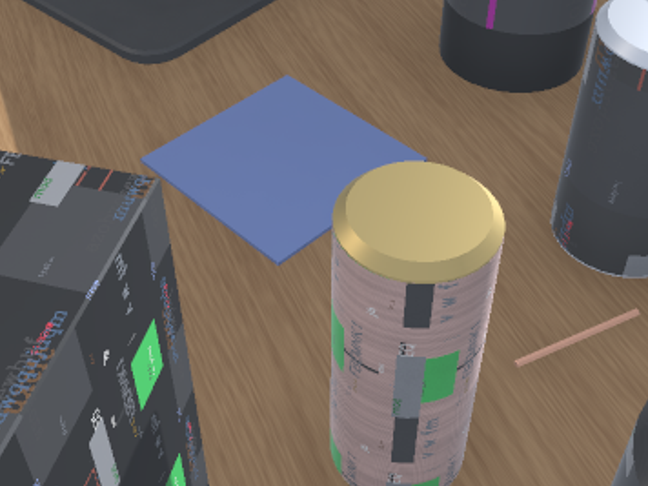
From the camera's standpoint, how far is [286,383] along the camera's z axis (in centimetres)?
40.9

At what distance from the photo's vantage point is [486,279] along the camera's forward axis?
0.288 metres

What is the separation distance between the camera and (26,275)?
8.86 inches

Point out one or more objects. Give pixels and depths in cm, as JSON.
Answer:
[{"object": "can", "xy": [408, 324], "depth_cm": 28.9}]

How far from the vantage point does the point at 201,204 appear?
48.5cm

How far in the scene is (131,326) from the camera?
25.1 centimetres

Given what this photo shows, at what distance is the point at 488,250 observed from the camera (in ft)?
0.924

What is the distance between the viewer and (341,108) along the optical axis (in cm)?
54.1

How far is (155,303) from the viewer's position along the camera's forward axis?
26.5 cm

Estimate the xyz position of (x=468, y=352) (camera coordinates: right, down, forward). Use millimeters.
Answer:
(47, 35, 309)

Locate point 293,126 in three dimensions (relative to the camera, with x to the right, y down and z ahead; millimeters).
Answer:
(-17, -65, 530)
